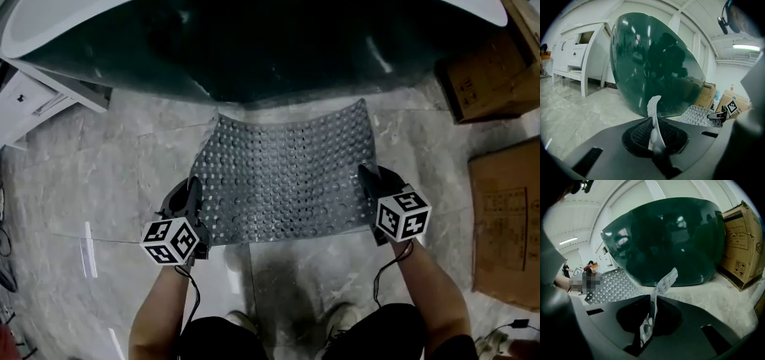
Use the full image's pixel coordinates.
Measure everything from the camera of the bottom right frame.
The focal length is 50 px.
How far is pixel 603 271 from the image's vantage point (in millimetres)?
1222

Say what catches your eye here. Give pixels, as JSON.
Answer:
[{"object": "tub", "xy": [670, 240]}, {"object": "mat", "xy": [610, 285]}]

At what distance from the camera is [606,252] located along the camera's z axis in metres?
0.91

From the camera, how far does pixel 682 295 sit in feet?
1.06

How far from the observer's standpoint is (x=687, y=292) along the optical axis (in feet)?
1.07

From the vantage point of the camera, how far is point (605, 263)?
0.94 m

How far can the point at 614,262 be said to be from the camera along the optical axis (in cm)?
82.6

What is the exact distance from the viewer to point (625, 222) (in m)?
0.23

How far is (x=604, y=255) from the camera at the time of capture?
2.765 feet
